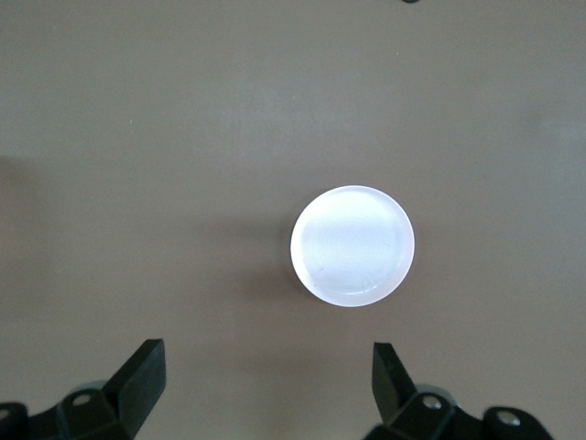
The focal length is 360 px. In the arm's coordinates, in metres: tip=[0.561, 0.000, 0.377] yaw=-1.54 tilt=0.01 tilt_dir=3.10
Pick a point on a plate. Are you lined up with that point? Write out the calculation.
Plate: at (352, 238)
Spot straight below the gripper: (285, 229)
Gap right in the picture ≈ 0.103 m
Gap up in the picture ≈ -0.016 m
Picture right, in the arm's axes = (cos(yaw), sin(yaw)) = (cos(-1.54), sin(-1.54)) = (0.031, -1.000)
Picture up, in the arm's axes = (-sin(yaw), cos(yaw)) = (1.000, 0.031)
Move = gap right × picture right + gap up × picture up = 0.103 × (0.031, -1.000) + (-0.016) × (1.000, 0.031) = (-0.013, -0.103) m
Target = tip + move = (0.561, 0.000) + (-0.013, -0.103) = (0.548, -0.103) m
Distance to move = √((-0.013)² + (-0.103)²) = 0.104 m
Lined up (within 0.02 m)? 0.104 ≥ 0.02, so no
